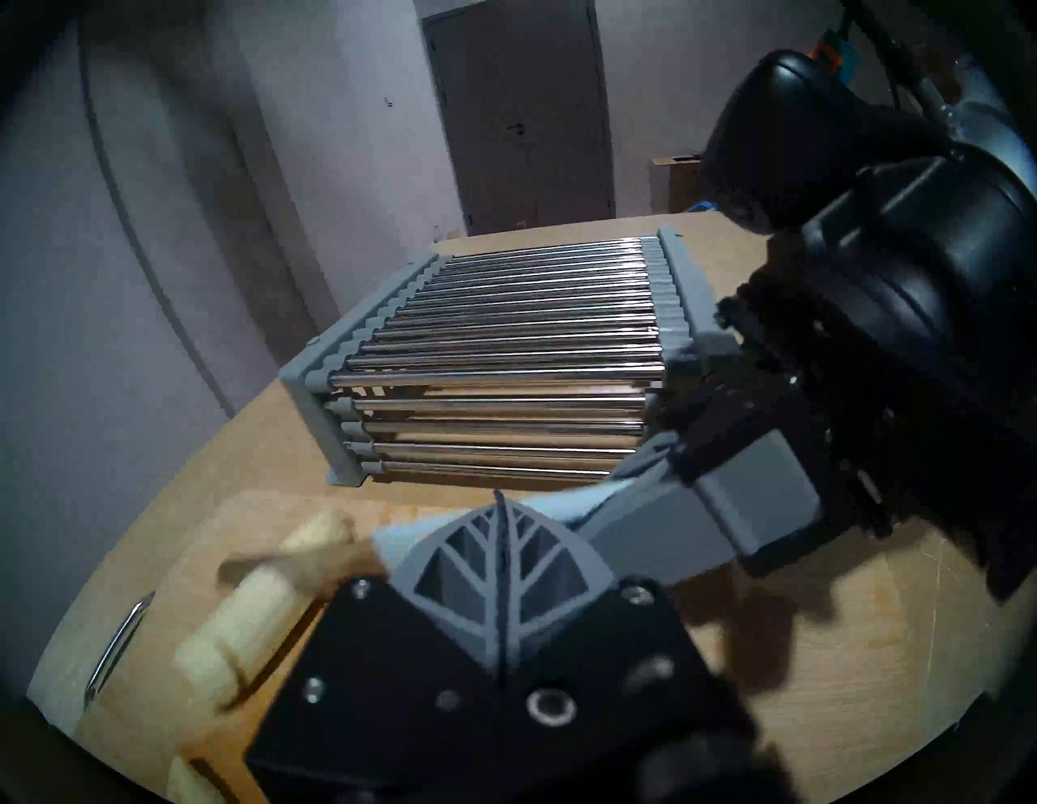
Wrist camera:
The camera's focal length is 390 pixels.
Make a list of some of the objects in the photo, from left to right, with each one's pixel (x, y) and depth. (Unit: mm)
1. metal rod rack: [543, 363], 195 mm
2. cardboard box: [675, 183], 2926 mm

